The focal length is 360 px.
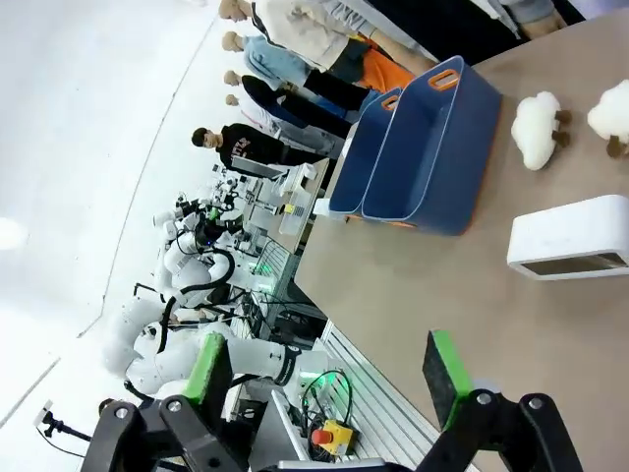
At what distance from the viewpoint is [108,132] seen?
3742 mm

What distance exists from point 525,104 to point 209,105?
458.4 cm

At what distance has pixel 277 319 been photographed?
2003 mm

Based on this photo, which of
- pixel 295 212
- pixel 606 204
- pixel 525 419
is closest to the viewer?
pixel 525 419

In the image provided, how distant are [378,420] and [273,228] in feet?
5.743

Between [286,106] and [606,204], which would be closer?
[606,204]

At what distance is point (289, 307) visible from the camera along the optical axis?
1973 mm

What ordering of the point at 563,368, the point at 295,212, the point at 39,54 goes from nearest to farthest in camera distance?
the point at 563,368 < the point at 295,212 < the point at 39,54

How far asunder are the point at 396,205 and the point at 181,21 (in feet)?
15.105

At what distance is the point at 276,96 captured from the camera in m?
2.724

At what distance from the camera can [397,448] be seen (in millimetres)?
599

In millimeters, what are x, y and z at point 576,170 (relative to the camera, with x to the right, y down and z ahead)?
(298, -82, 320)

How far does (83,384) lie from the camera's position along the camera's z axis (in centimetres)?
296.3

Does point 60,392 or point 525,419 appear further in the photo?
point 60,392

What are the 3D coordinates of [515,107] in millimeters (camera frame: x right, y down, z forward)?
(303, -204, 449)

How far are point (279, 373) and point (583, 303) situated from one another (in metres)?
0.867

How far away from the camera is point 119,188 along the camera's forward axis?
3.988 m

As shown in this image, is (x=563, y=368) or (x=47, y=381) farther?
(x=47, y=381)

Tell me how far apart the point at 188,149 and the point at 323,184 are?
3265mm

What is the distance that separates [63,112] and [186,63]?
67.44 inches

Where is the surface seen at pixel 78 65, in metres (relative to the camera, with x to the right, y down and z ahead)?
(-2.970, -2.219, 3.313)

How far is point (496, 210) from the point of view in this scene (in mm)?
434

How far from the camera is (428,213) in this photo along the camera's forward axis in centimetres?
45.7
